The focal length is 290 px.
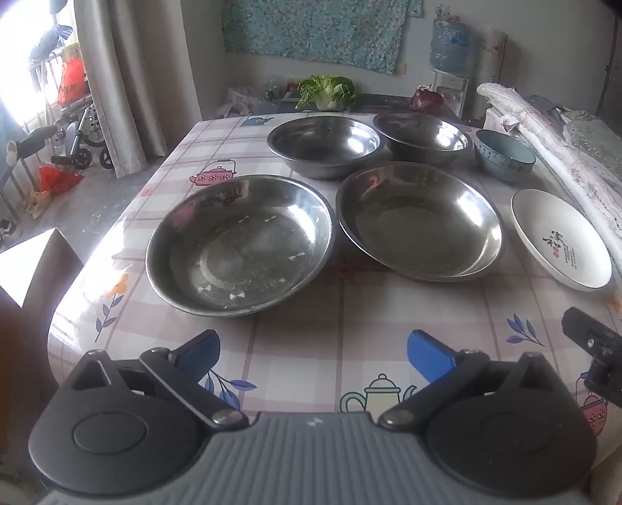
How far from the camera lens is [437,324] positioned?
24.4 cm

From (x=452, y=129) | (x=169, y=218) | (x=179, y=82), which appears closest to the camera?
(x=169, y=218)

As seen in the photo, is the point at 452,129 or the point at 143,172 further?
the point at 143,172

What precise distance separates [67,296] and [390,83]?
7.458 ft

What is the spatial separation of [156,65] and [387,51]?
1.537 meters

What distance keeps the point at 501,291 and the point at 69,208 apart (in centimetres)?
199.0

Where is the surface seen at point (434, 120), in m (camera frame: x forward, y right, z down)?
(0.450, 0.221, -0.263)

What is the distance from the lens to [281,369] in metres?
0.223

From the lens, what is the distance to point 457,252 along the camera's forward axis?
295 millimetres

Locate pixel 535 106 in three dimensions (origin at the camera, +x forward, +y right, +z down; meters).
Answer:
(0.586, 0.674, -0.481)

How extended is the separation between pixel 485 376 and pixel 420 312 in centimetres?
18.2

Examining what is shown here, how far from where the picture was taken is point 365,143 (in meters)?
0.411

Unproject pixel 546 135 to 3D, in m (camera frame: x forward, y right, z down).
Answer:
(0.464, 0.550, -0.304)

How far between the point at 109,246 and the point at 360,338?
0.339 meters

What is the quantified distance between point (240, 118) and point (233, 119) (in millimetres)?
15

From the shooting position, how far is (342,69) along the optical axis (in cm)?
176.2

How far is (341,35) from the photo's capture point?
155.7 cm

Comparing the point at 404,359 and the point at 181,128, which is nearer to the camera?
the point at 404,359

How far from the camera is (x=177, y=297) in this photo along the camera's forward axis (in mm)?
241

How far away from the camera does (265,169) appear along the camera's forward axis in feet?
1.370

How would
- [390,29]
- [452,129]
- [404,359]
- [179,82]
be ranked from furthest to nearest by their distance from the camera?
[390,29] → [179,82] → [452,129] → [404,359]

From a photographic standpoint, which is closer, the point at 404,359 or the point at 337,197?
the point at 404,359

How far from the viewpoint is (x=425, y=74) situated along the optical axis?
164.2cm
